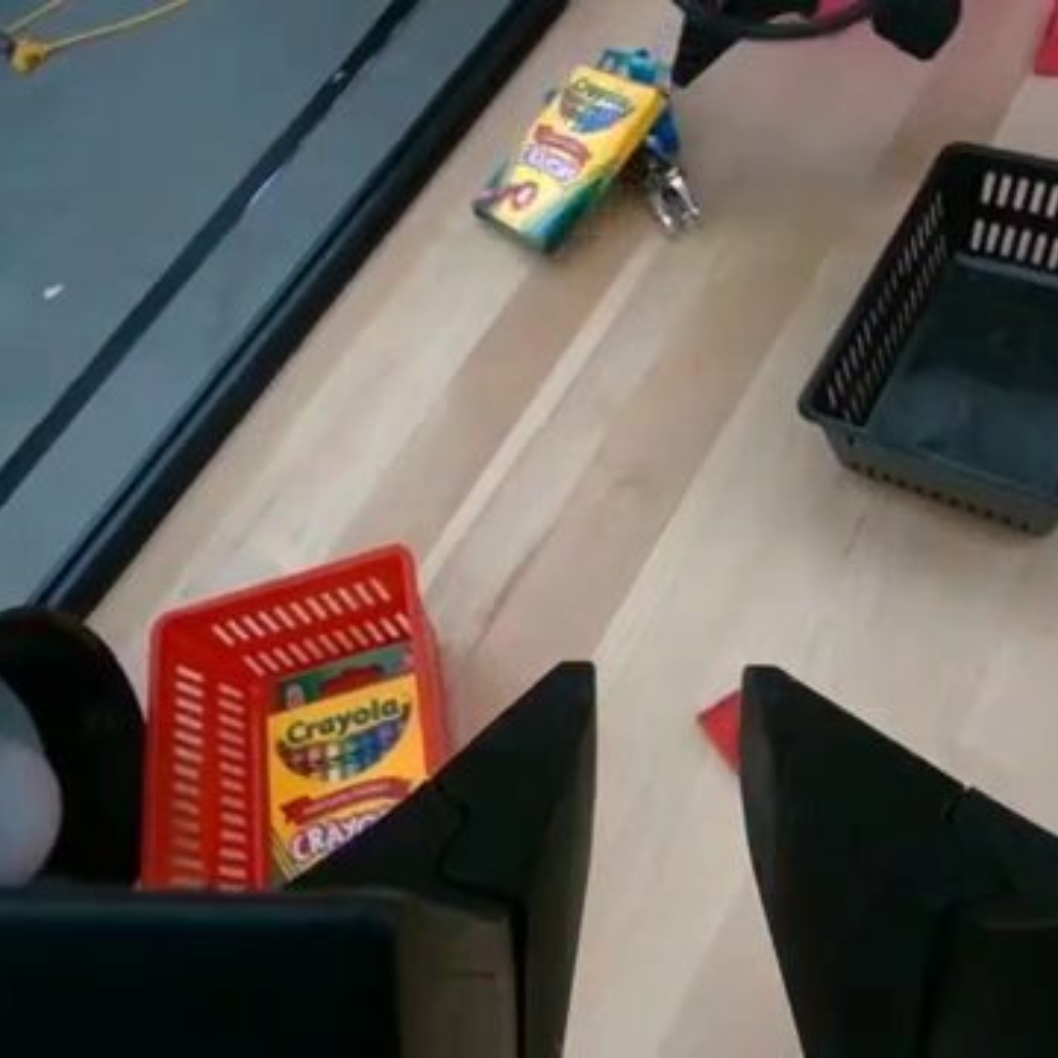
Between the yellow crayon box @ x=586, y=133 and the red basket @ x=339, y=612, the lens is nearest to the red basket.
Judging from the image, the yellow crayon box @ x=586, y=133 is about 102 mm long.
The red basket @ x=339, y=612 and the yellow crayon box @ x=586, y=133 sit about 294 mm from each other.
